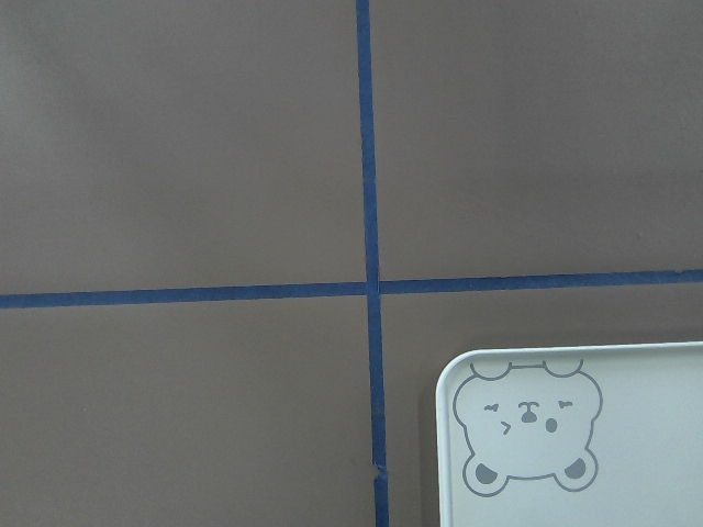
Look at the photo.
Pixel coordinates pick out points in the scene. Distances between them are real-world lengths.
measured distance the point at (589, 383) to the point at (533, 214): 13.4 centimetres
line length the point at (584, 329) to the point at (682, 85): 20.7 centimetres
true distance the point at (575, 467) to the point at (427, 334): 14.8 centimetres
